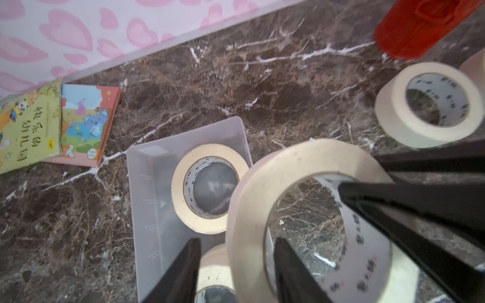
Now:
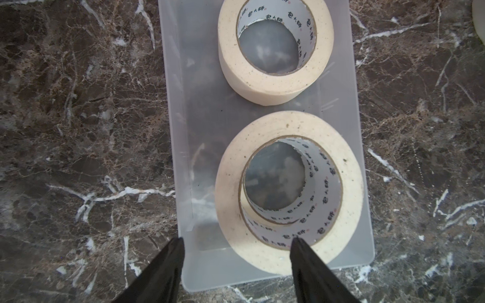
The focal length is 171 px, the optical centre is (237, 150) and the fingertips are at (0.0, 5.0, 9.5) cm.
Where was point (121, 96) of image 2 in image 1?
[116, 237]
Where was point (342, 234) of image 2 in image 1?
out of view
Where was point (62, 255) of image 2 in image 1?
out of view
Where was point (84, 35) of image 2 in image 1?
[95, 198]
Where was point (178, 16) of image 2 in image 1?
[153, 172]
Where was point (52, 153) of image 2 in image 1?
[69, 291]
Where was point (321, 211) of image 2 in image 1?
out of view
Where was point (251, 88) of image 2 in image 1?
[196, 231]
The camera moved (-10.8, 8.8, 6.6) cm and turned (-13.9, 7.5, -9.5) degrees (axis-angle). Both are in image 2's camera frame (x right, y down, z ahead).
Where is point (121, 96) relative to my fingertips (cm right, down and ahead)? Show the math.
Match in image 1: (116, 237)
Lens distortion: small, but non-square pixels can throw off triangulation
Depth by eye ≈ 19.5 cm
Right of the camera ≈ -13.3 cm
Down from the camera ≈ -5.8 cm
Offset = (right, down, depth) - fingertips = (-13.3, -5.8, 19.5) - (0.0, 5.0, 9.5) = (-13.3, -10.8, 10.0) cm
Would closing now pinch that exact spot? no
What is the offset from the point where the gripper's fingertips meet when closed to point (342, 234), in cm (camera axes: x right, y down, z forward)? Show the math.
Match in image 1: out of view, so can't triangulate
Depth by eye ≈ 12.9 cm
Right of the camera ≈ 7.9 cm
Down from the camera ≈ 6.0 cm
Offset = (right, down, depth) - fingertips = (7.9, 6.0, 12.9) - (0.0, 5.0, 9.5) = (7.9, 1.0, 3.4) cm
Would closing now pinch that exact spot? no
